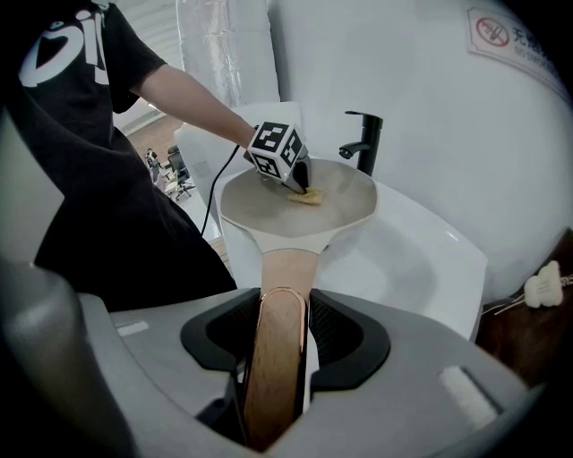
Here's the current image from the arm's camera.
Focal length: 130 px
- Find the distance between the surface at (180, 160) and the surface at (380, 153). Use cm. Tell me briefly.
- Best guess: 455.4 centimeters.
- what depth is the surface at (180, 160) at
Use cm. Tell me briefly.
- Close to 300.8 centimeters.
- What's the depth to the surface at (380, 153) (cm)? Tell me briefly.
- Its depth is about 30.4 centimeters.
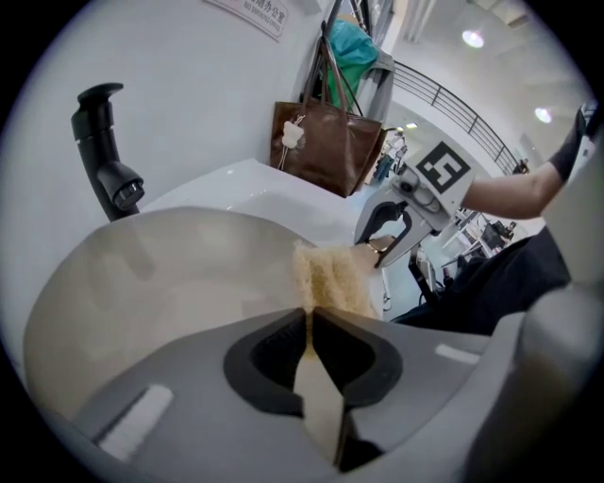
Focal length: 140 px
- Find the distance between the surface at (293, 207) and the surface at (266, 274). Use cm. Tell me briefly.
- Best guess: 16.7 centimeters.
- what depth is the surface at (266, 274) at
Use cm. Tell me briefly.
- Close to 18.5 centimeters.
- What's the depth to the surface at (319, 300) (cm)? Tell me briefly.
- Its depth is about 11.2 centimeters.
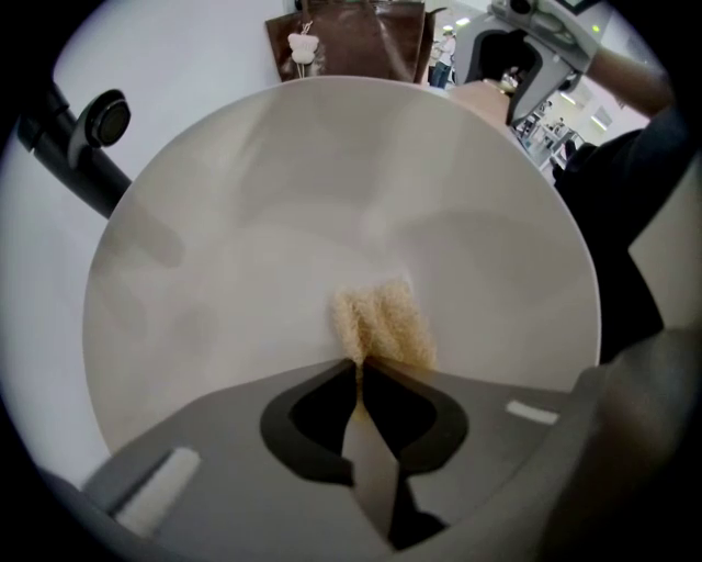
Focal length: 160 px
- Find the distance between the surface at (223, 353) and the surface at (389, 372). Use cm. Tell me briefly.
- Best guess: 12.8 centimeters.
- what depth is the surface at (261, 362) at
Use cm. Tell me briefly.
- Close to 11.1 centimeters.
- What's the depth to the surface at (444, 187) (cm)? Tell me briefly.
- Its depth is about 12.3 centimeters.
